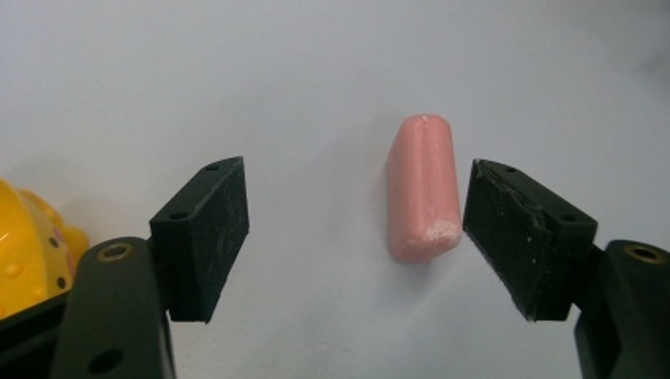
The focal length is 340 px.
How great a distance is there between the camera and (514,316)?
20.7 cm

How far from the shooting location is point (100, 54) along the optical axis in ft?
0.871

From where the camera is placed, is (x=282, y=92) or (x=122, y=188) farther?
(x=282, y=92)

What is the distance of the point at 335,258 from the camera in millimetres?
216

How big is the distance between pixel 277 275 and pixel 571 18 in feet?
1.091

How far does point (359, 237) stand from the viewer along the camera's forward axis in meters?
0.221

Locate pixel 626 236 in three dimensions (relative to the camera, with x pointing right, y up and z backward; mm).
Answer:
(197, -31, -230)

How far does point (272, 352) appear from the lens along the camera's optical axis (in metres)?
0.194

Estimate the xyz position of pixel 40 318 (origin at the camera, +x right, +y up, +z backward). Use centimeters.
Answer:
(-5.4, -2.3, -6.2)

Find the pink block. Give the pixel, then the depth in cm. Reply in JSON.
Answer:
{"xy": [422, 188], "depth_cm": 17.8}

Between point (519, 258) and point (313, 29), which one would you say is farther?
point (313, 29)

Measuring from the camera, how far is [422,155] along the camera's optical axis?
18.5 centimetres

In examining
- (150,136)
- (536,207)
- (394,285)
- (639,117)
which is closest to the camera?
(536,207)

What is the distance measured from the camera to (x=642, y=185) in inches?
9.63

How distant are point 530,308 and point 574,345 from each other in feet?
0.557

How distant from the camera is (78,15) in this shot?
0.279 metres

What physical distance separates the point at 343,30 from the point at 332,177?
133mm

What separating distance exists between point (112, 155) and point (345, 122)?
0.163 meters
